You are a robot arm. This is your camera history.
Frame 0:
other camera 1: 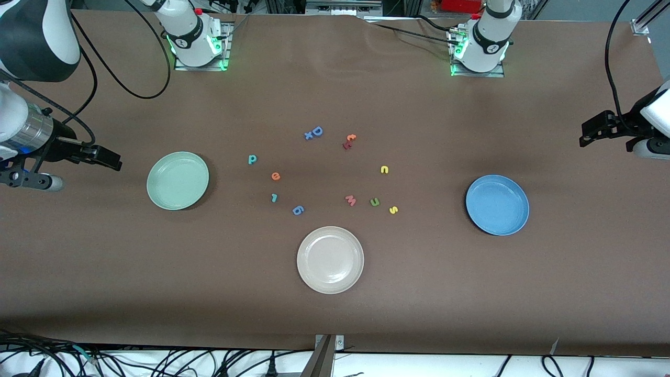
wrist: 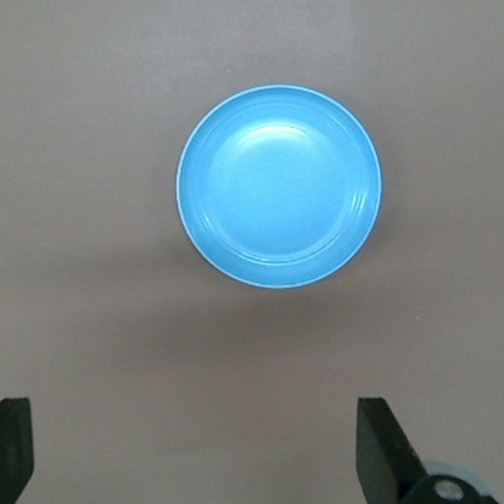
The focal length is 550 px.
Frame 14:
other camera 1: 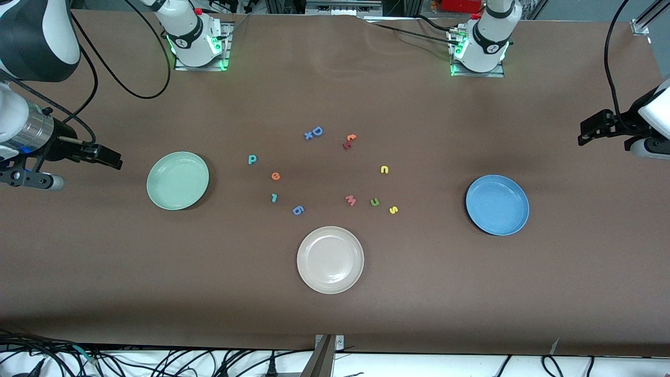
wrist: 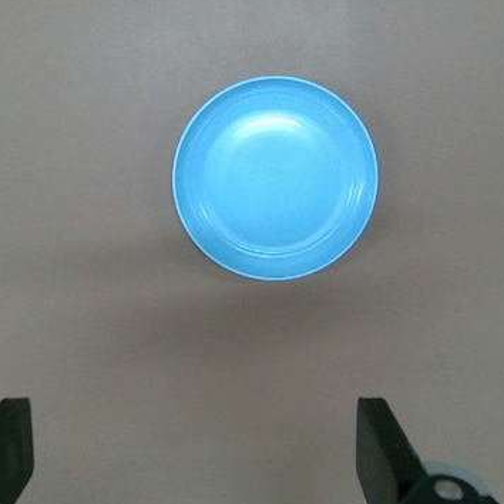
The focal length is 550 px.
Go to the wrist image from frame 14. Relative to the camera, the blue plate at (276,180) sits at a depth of 55cm.
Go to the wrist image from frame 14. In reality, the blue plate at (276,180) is 20cm wide.
